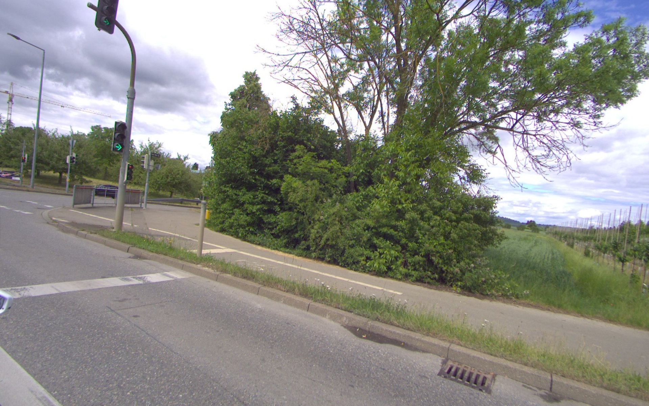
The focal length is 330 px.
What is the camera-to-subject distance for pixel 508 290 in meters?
9.69

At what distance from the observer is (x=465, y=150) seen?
1187cm

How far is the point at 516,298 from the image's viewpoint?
9546 millimetres

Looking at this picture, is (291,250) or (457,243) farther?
(291,250)

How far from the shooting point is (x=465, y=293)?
936 cm

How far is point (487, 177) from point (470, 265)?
2.94m

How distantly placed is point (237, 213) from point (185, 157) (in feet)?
178

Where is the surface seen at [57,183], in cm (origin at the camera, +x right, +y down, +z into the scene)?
(-3259, -336, 4056)

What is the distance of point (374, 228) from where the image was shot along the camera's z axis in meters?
11.3

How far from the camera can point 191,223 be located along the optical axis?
16627mm

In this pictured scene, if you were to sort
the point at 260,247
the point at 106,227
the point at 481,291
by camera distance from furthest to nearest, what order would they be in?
1. the point at 260,247
2. the point at 106,227
3. the point at 481,291

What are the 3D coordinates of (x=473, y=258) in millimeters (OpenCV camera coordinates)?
(4540, 1390, 10276)

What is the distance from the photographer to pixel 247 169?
1347 centimetres

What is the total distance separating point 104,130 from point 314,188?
6283cm

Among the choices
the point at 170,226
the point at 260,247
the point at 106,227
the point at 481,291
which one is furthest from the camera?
the point at 170,226

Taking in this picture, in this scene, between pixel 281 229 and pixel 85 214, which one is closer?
pixel 281 229

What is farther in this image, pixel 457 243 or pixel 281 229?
pixel 281 229

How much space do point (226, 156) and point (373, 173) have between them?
23.1 feet

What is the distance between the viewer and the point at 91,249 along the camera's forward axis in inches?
297

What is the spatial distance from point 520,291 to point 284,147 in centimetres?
960

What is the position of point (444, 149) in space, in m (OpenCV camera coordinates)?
(4.07, -2.08, 11.46)

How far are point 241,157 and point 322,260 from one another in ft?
19.7

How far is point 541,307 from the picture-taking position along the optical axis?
9.00 meters
